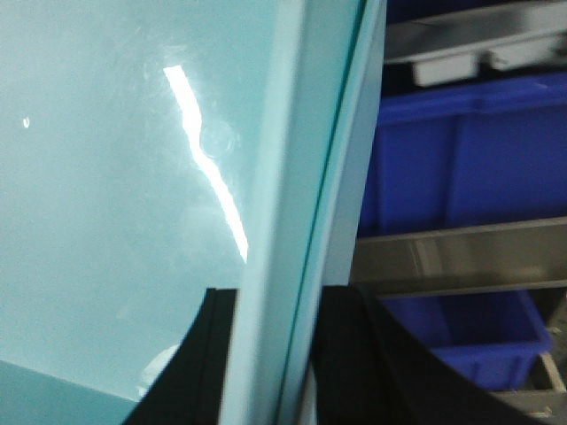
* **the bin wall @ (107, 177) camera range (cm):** 20.9
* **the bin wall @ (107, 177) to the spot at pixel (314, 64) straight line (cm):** 15.3
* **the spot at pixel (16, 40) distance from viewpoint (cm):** 20.8
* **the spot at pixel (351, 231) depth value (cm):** 17.4
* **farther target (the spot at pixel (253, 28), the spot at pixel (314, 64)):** spot at pixel (253, 28)
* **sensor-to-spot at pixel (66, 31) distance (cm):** 20.3
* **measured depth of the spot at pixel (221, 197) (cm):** 19.6
